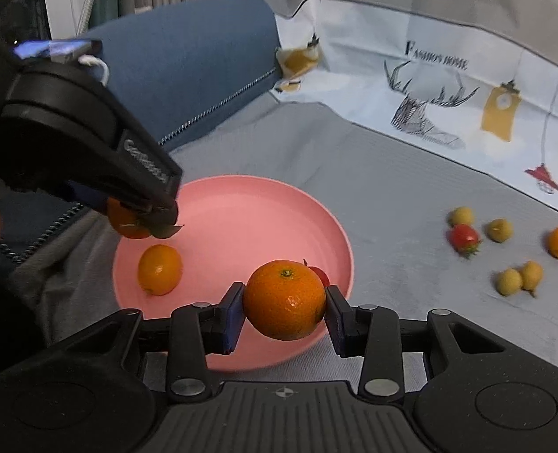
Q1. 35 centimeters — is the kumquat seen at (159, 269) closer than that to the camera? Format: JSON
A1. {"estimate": true}

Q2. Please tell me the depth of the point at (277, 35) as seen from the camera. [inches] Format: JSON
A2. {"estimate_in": 19.1}

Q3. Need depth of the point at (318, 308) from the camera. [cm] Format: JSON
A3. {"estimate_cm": 12.3}

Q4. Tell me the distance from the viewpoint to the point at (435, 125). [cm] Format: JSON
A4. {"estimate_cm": 46.9}

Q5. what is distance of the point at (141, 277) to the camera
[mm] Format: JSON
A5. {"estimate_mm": 242}

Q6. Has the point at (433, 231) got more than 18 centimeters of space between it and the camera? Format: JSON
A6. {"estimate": true}

